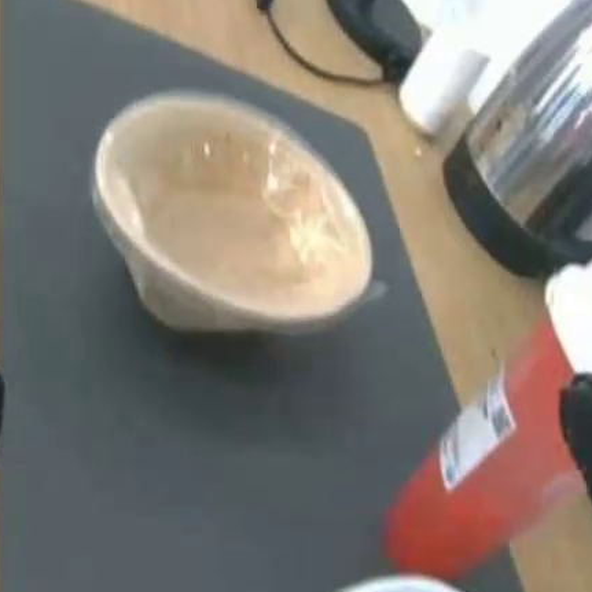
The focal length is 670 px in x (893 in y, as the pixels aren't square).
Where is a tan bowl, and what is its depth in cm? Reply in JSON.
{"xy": [235, 230], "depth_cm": 50.3}
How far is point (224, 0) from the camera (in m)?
0.718
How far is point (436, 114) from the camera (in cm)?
79.0
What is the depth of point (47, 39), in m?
0.536
